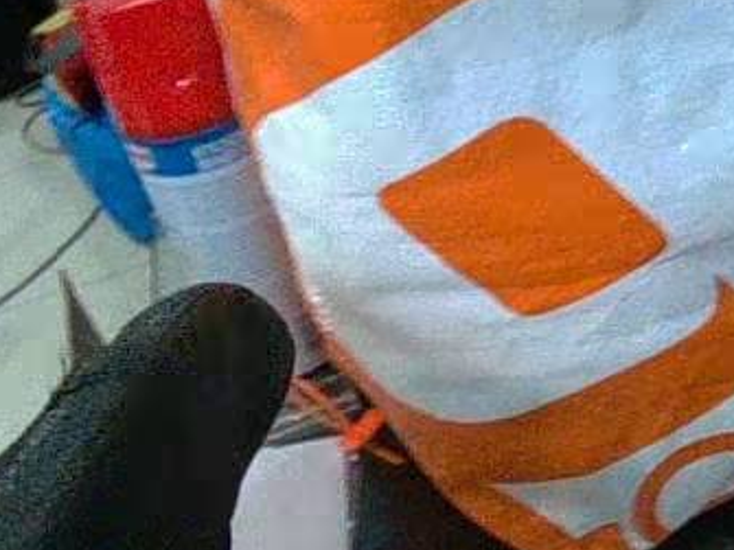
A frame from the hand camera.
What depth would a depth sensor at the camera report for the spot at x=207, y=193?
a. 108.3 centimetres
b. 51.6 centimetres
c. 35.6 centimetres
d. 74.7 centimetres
c.
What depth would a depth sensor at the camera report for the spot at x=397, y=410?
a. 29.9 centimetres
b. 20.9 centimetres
a.
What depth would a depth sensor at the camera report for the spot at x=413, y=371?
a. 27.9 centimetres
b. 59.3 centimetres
a.
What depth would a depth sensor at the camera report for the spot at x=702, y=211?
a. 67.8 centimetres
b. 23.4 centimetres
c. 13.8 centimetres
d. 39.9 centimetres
b.
